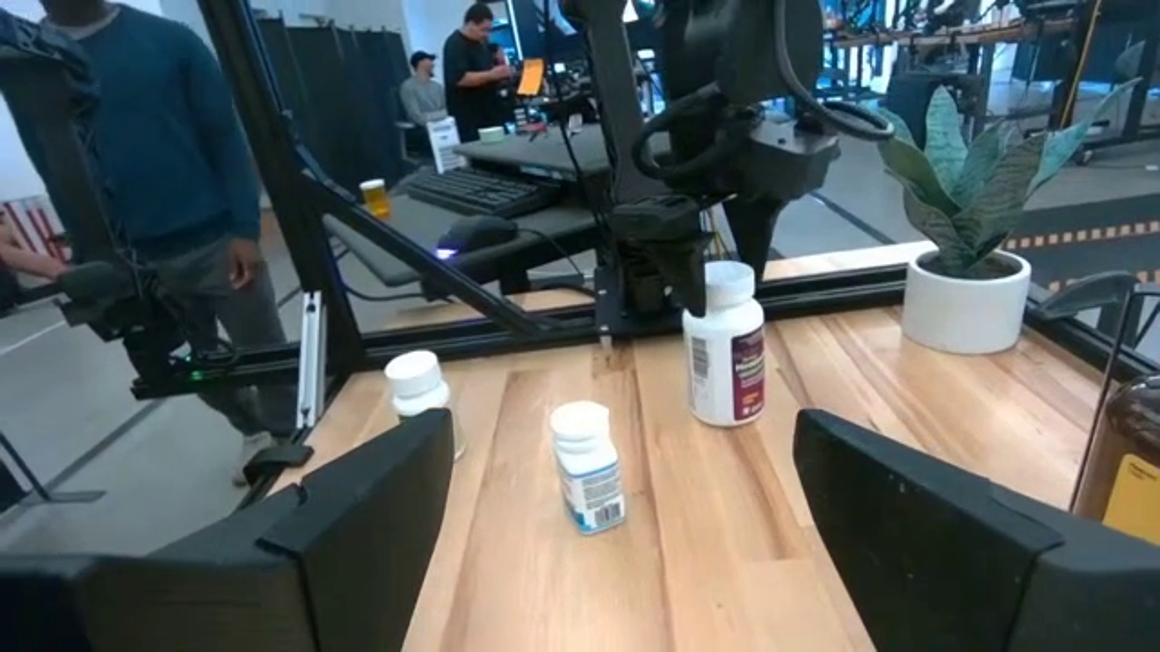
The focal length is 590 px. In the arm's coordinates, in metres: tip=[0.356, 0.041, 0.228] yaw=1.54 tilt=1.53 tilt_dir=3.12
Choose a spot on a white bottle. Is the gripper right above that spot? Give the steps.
White bottle: at (722, 334)
Where the gripper would land: below the picture
Error right in the picture ≈ 0.083 m
Error up in the picture ≈ 0.327 m
Picture right, in the arm's axes = (cos(yaw), sin(yaw)) = (cos(1.54), sin(1.54)) = (0.031, 1.000)
Picture up, in the arm's axes = (-sin(yaw), cos(yaw)) = (-1.000, 0.031)
Move = error right · picture right + error up · picture up = 0.083 · (0.031, 1.000) + 0.327 · (-1.000, 0.031) = (-0.324, 0.093) m
Goal = tip + move = (0.356, 0.041) + (-0.324, 0.093) = (0.032, 0.134) m
Distance to move = √((-0.324)² + 0.093²) = 0.337 m
Lined up (within 0.02 m)? 0.337 ≥ 0.02, so no
